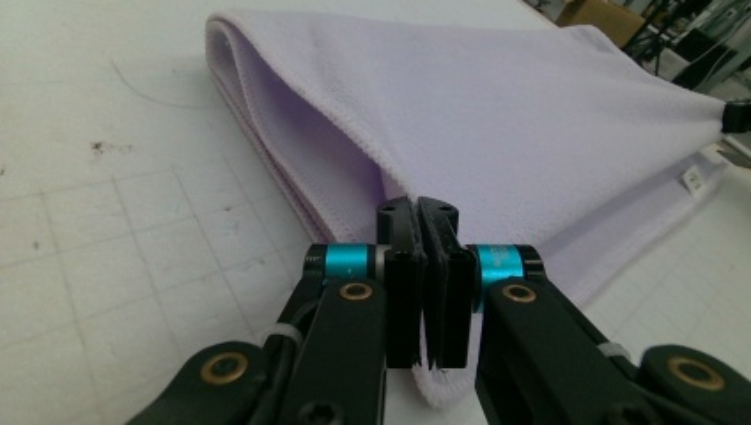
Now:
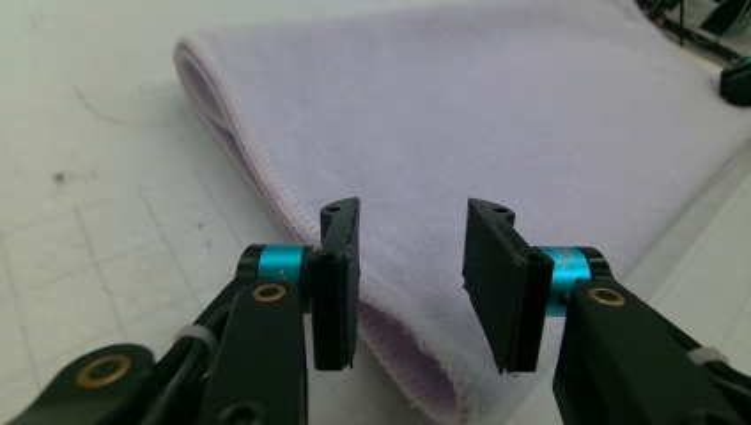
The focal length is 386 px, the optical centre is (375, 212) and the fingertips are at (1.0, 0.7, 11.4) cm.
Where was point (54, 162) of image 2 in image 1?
[91, 130]
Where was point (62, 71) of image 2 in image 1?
[98, 43]
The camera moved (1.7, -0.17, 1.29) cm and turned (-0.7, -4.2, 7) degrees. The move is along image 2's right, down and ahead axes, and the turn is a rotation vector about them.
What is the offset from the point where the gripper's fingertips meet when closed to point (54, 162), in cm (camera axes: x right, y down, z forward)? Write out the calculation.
In image 1: (91, 130)
Lens distortion: small
With the camera's turn undone = (91, 130) rotated by (0.7, 4.2, -7) degrees = (124, 161)
Disparity in x = 124 - 54 = 70 px
Pixels from centre = 124 - 375 = -251 px
Depth = (focal length · move right - pixels from centre · move ahead) / disparity = (386 · 1.7 - (-251) · 1.29) / 70 = (656.2 - (-323.79)) / 70 = 979.99 / 70 = 14.0 cm
Right of the camera ≈ -11.8 cm
Down from the camera ≈ -1.9 cm
From the fingertips = (right, down, depth) - fingertips = (-11.8, -1.9, 14.0) - (1.0, 0.7, 11.4) = (-12.8, -2.6, 2.6) cm
Would closing now pinch that exact spot? no
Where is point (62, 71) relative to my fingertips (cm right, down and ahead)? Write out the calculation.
In image 1: (98, 43)
Lens distortion: small
With the camera's turn undone = (98, 43) rotated by (0.7, 4.2, -7) degrees = (120, 78)
Disparity in x = 120 - 62 = 58 px
Pixels from centre = 120 - 375 = -255 px
Depth = (focal length · move right - pixels from centre · move ahead) / disparity = (386 · 1.7 - (-255) · 1.29) / 58 = (656.2 - (-328.95)) / 58 = 985.15 / 58 = 17.0 cm
Right of the camera ≈ -14.0 cm
Down from the camera ≈ -6.3 cm
From the fingertips = (right, down, depth) - fingertips = (-14.0, -6.3, 17.0) - (1.0, 0.7, 11.4) = (-15.0, -7.0, 5.6) cm
Would closing now pinch that exact spot? no
